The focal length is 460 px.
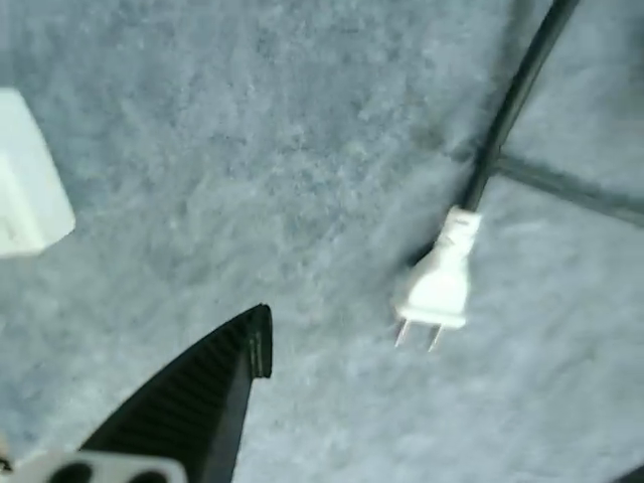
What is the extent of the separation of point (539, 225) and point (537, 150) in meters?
0.030

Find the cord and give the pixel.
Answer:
(515, 96)

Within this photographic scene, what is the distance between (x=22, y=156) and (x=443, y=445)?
8.59 inches

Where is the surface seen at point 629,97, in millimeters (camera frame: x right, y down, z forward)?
(101, -45, 146)

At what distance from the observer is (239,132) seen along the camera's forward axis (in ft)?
0.507

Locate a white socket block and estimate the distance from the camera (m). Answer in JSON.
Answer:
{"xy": [25, 206], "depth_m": 0.158}

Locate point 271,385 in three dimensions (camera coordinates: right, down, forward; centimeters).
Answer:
(-2.0, 6.8, 20.9)

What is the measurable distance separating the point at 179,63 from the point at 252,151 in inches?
1.39

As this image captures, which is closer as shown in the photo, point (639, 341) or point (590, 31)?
point (590, 31)

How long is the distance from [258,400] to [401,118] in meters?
0.143

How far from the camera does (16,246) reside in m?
0.167

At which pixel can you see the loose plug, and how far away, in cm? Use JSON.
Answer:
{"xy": [435, 290], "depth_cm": 16.9}

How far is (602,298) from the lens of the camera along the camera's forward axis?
18.2 cm

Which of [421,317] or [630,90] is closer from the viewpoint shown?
[630,90]

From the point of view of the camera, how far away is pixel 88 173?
0.536 ft

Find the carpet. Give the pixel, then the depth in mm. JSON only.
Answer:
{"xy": [303, 121], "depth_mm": 152}

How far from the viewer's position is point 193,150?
15.8 centimetres

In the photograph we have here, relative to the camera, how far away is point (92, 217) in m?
0.171

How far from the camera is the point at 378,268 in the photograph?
17.8 cm

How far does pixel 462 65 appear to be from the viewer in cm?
14.3
